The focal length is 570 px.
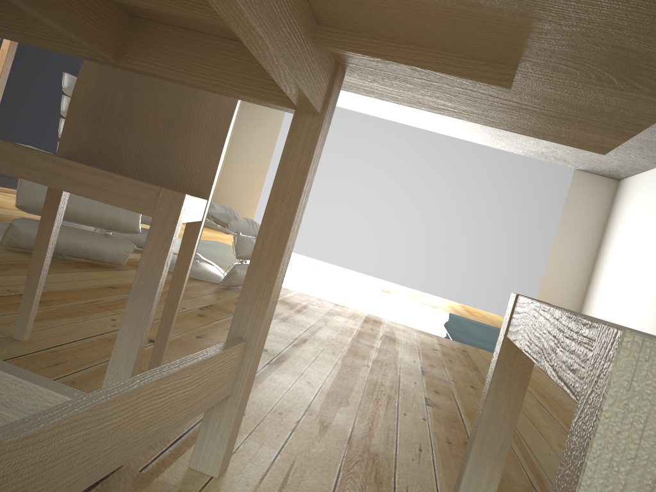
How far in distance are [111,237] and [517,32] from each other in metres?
2.36

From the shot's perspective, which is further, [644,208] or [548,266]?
[548,266]

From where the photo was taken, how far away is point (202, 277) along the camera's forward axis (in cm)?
315

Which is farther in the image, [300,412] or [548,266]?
[548,266]

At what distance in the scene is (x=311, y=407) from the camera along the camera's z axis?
147 centimetres

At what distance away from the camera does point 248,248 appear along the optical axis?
307 centimetres

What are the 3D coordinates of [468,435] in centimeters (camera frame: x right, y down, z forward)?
(41, 60, 164)

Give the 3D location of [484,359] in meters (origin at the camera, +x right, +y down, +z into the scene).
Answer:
(0.92, 0.77, 3.35)

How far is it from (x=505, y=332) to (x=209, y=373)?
0.41 m

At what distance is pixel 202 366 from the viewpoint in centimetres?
76

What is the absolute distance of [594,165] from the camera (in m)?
8.03

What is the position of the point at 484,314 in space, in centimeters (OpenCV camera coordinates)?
(212, 116, 770)

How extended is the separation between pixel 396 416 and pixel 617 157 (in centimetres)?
683

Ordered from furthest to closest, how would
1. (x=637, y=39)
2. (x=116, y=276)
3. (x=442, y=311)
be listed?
(x=442, y=311)
(x=116, y=276)
(x=637, y=39)

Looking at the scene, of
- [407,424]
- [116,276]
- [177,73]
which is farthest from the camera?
[116,276]

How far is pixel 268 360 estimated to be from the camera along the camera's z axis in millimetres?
1819

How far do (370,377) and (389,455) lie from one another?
0.71 m

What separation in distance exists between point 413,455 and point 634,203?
7449 millimetres

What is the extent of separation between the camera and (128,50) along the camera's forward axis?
1027 millimetres

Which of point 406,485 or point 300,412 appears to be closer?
point 406,485

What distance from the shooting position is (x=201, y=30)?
99 cm

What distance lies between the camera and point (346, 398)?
1.64m

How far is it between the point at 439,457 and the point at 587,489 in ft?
3.88
